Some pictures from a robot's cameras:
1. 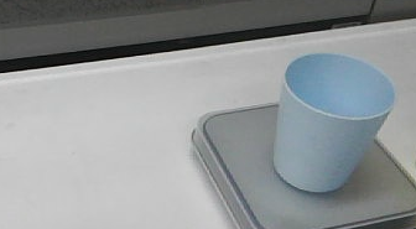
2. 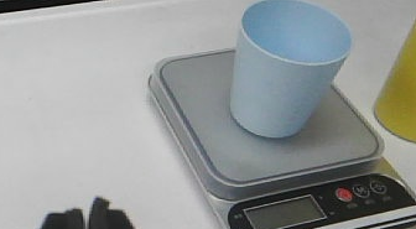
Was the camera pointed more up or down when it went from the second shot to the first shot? Up.
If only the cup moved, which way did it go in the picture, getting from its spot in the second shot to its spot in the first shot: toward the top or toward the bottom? Toward the bottom.
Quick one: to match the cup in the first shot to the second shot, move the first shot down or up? Up.
